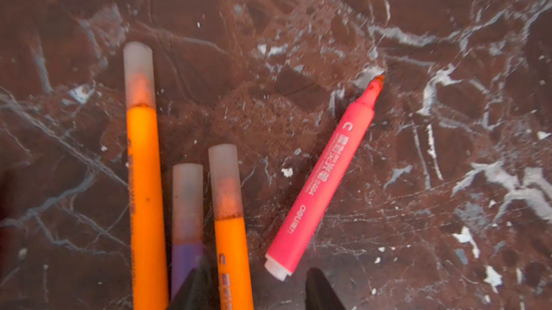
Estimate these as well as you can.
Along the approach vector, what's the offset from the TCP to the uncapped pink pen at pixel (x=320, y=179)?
6.3 centimeters
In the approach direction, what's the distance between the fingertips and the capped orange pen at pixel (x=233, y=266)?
3.6 centimeters
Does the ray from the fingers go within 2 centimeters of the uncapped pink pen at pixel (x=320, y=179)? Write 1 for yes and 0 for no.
0
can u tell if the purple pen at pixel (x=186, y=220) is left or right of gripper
left
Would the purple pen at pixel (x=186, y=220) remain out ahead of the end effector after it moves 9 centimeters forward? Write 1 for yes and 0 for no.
0
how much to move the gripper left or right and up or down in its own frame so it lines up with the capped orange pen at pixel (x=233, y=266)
1.0 centimeters to the left, then 3.5 centimeters down
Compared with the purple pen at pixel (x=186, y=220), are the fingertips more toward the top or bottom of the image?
bottom
